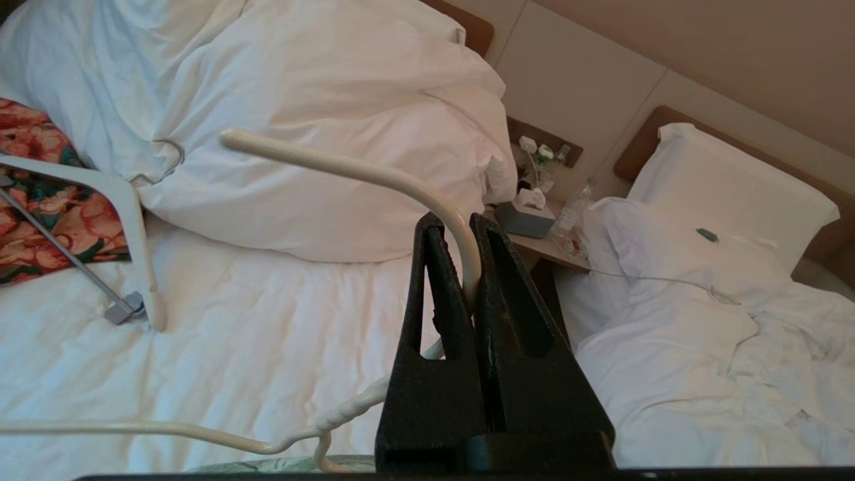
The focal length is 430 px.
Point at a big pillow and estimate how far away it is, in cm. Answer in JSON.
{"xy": [324, 75], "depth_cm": 76.9}
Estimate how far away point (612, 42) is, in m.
1.446
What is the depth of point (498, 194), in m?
1.122
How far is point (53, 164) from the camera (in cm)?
69.8
